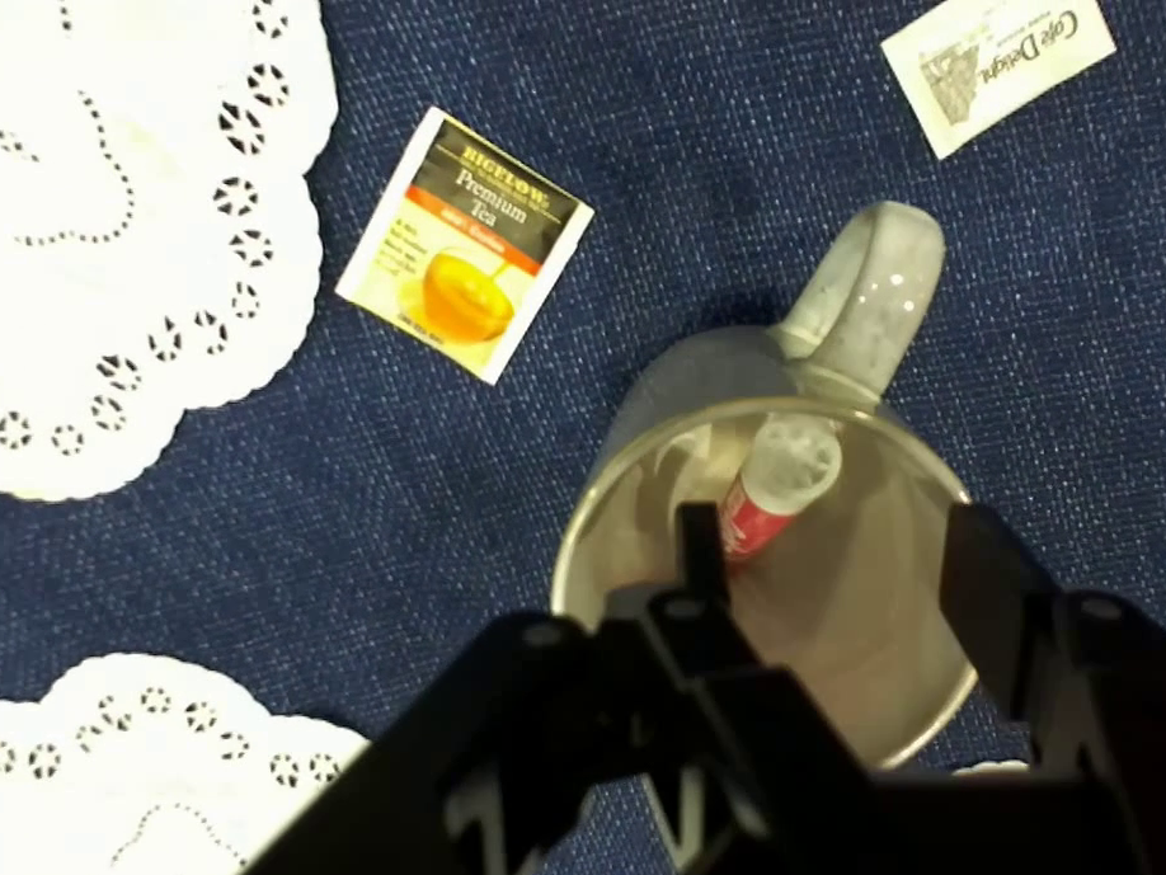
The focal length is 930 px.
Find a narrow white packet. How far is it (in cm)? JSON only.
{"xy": [997, 70], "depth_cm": 26.9}
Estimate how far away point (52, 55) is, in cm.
27.2
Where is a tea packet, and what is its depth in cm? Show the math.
Position in the image: (464, 248)
Edge pixels: (409, 333), (514, 159)
Size in the image = sqrt((514 - 409)^2 + (333 - 159)^2) = 203 px
Real size ≈ 6.2 cm
Depth = focal length * real size / size in the image = 930 * 6.2 / 203 = 28.4 cm
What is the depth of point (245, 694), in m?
0.333
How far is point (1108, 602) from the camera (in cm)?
12.8
